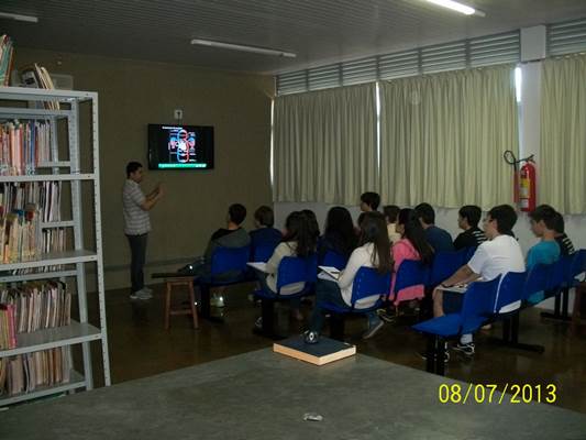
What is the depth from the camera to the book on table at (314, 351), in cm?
209.4
